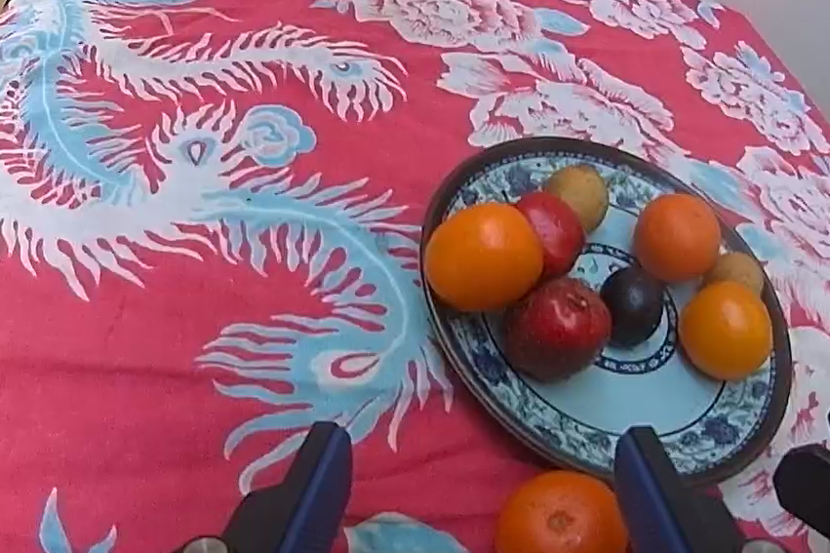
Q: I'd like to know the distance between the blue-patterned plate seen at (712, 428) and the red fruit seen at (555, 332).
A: Around 2.9 in, point to point.
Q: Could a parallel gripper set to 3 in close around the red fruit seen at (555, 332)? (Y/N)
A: Y
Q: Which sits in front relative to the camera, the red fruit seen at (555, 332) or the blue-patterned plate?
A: Looks like the red fruit.
